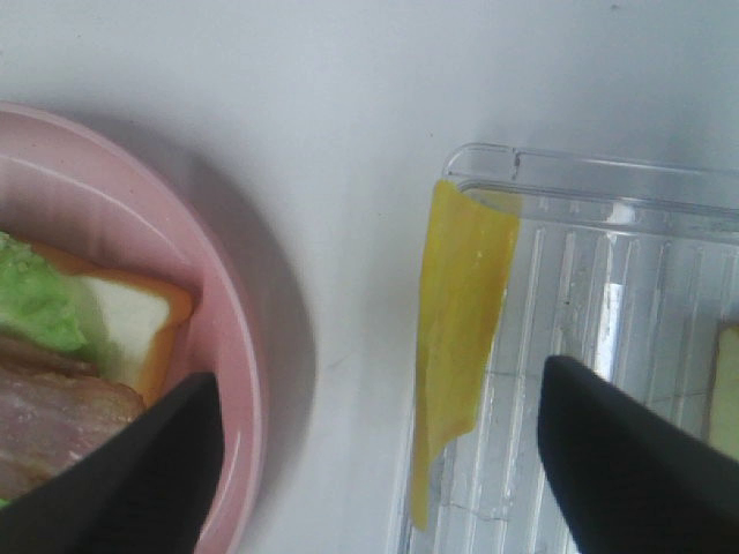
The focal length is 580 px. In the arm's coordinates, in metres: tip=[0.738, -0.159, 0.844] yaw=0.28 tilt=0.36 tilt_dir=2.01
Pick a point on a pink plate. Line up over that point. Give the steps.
Pink plate: pixel (75, 193)
Going straight down, the gripper lands at: (379, 336)
Offset right in the image ≈ -0.113 m
Offset up in the image ≈ 0.053 m
Image right, in the arm's axes = (cos(yaw), sin(yaw)) = (cos(0.28), sin(0.28)) = (0.961, 0.276)
Image up, in the arm's axes = (-sin(yaw), cos(yaw)) = (-0.276, 0.961)
Move = offset right · image right + offset up · image up = -0.113 · (0.961, 0.276) + 0.053 · (-0.276, 0.961) = (-0.123, 0.020) m
Goal = tip + move = (0.738, -0.159) + (-0.123, 0.020) = (0.615, -0.139) m
Length of the move = √((-0.123)² + 0.020²) = 0.125 m
Lined up before moving (within 0.02 m)? 0.125 ≥ 0.02, so no
